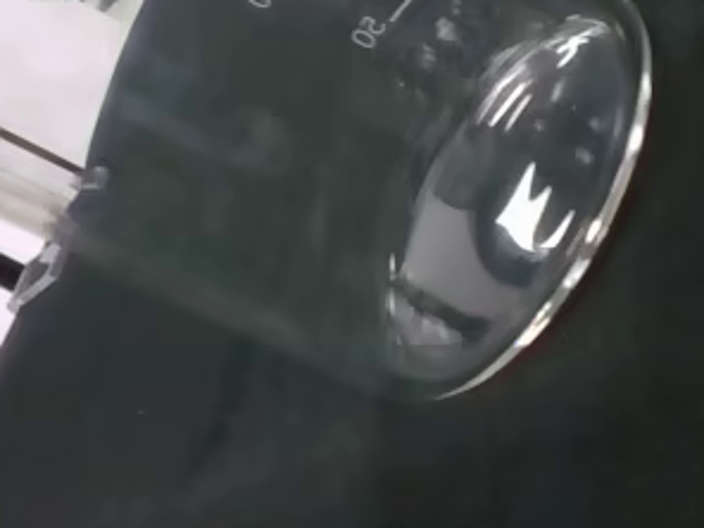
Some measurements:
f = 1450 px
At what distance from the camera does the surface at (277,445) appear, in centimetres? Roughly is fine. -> 23 cm
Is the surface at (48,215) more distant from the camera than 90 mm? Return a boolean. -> true
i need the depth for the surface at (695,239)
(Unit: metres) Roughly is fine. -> 0.15 m
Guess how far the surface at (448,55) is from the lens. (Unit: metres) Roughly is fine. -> 0.20 m
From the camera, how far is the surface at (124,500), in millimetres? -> 287 mm
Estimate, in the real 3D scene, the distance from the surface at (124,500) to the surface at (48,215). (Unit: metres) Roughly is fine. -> 0.12 m
